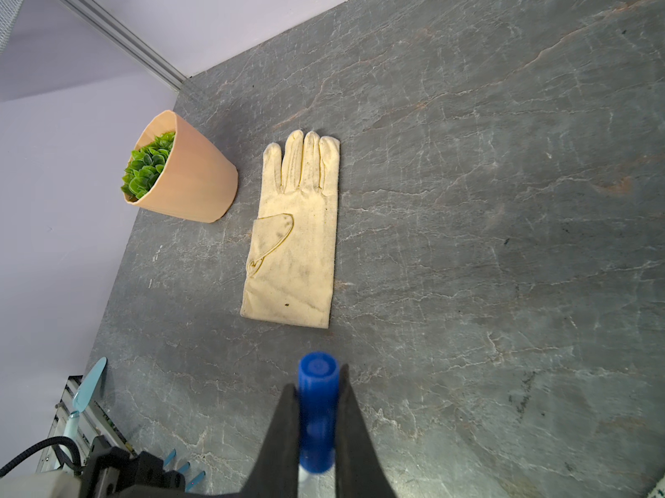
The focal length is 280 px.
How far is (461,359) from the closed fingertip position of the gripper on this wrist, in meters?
0.18

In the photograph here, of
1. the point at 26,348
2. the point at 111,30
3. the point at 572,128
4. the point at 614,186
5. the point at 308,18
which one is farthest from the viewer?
the point at 111,30

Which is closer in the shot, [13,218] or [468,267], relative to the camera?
[468,267]

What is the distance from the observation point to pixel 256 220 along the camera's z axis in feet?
1.28

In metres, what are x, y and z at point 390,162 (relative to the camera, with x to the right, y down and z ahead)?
(0.063, -0.091, 0.314)

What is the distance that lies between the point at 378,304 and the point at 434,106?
206 millimetres

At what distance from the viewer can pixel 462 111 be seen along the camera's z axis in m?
0.29

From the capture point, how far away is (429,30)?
333 millimetres

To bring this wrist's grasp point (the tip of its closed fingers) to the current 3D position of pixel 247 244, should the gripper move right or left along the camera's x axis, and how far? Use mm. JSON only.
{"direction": "left", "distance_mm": 118}

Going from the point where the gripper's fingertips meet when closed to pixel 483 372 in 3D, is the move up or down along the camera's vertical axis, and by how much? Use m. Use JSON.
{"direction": "down", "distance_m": 0.042}

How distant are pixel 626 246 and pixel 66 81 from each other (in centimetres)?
89.3

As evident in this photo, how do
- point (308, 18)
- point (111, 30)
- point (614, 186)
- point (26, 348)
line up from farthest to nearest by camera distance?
point (111, 30), point (26, 348), point (308, 18), point (614, 186)

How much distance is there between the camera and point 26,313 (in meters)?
0.53

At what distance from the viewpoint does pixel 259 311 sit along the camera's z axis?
349mm

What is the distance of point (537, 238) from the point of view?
0.23m

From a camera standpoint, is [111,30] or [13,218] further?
[111,30]

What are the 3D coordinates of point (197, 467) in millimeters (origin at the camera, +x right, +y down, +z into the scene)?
(-170, 255, 348)

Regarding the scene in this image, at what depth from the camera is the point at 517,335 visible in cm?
22.2

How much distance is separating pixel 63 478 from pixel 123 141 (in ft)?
2.40

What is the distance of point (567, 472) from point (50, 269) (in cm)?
82.2

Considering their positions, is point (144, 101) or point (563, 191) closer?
point (563, 191)

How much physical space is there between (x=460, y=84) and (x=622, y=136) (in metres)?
0.14

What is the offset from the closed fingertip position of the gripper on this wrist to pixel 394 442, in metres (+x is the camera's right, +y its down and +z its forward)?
(0.059, 0.106, 0.150)

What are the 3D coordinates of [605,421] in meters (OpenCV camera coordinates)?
(0.170, 0.101, 0.190)

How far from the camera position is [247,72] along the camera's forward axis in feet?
1.74

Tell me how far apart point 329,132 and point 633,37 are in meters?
0.28

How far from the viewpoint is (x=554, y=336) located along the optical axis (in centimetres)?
21.2
